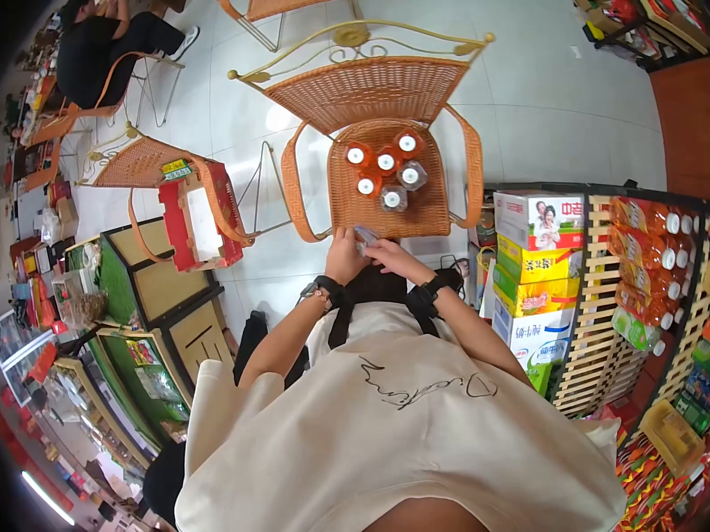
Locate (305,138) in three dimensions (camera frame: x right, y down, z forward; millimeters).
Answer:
(-256, -624, 1227)

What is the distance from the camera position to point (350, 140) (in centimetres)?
84.0

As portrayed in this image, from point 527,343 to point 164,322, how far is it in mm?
1577

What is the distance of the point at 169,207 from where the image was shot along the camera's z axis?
94.8 centimetres

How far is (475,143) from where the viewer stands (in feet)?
1.97

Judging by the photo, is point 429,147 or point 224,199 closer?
point 429,147

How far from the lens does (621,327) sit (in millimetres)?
469

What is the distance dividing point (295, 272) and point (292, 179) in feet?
3.16

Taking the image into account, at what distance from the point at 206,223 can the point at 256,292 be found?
61.7 centimetres

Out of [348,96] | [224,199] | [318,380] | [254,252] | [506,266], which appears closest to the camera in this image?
[318,380]

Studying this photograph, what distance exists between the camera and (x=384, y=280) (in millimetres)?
813

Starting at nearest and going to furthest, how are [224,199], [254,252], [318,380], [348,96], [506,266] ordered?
[318,380] < [348,96] < [506,266] < [224,199] < [254,252]

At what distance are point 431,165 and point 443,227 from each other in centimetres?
21.4

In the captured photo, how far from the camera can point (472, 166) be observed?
2.044ft

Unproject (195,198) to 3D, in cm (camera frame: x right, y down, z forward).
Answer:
(-69.5, -28.3, 100.9)

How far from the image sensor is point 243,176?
130.2 cm

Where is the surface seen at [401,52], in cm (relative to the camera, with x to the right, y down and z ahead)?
(7.4, -38.0, 37.0)

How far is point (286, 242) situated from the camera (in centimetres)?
164.1

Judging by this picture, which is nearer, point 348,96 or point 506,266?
point 348,96

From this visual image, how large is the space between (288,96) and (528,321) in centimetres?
89.0

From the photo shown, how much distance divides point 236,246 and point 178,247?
30.1cm

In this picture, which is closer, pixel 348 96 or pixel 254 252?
pixel 348 96

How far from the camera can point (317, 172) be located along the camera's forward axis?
4.325ft
